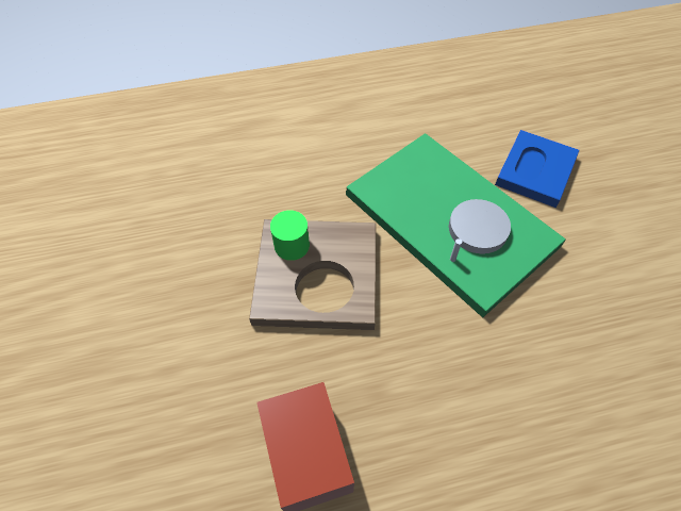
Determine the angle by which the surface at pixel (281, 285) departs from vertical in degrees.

90

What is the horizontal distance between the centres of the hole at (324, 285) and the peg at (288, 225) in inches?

1.7

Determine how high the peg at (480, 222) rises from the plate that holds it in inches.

0.3

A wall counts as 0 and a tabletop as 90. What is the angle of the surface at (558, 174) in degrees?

90

